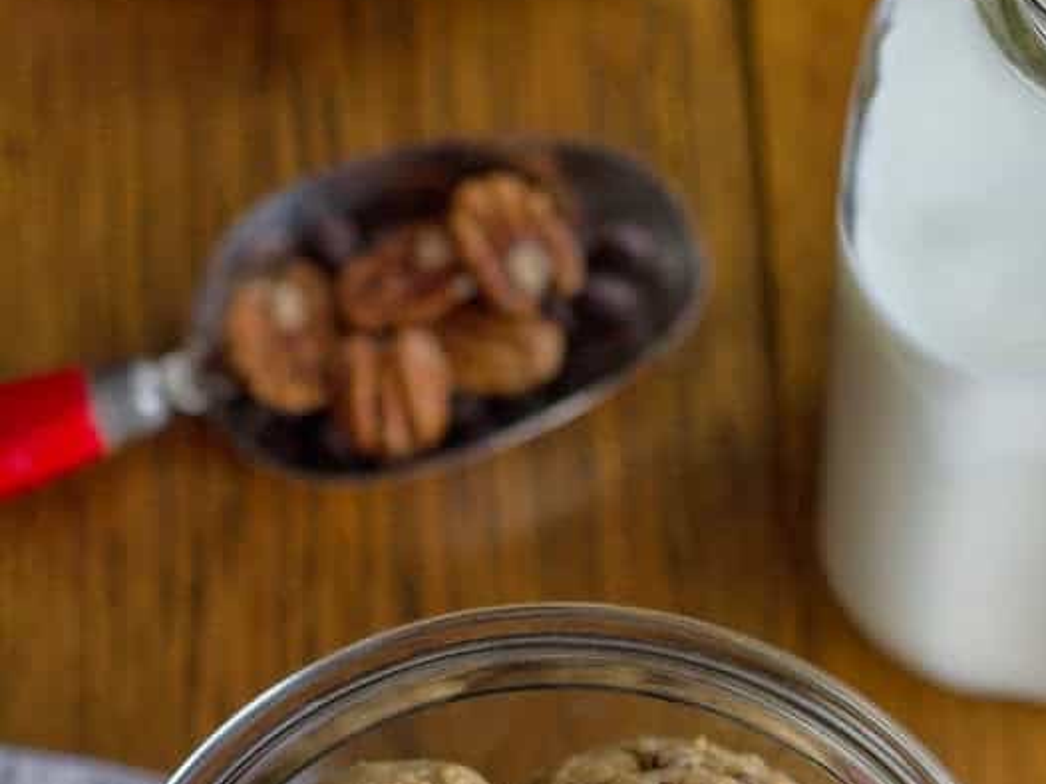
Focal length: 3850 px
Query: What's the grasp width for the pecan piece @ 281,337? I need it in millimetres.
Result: 17 millimetres
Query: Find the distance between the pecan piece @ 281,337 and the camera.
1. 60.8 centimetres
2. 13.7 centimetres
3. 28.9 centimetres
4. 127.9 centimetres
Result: 1.
